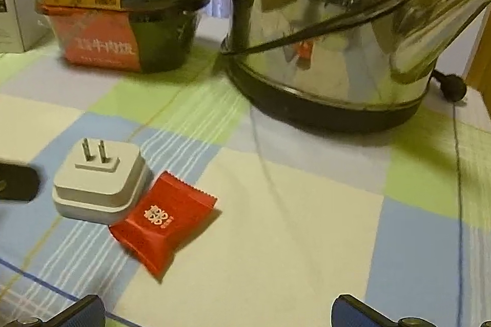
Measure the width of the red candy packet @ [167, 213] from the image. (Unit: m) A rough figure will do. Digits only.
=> 0.04
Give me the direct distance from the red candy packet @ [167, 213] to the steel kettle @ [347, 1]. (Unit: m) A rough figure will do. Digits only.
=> 0.21
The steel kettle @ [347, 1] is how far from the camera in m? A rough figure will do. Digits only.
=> 0.26
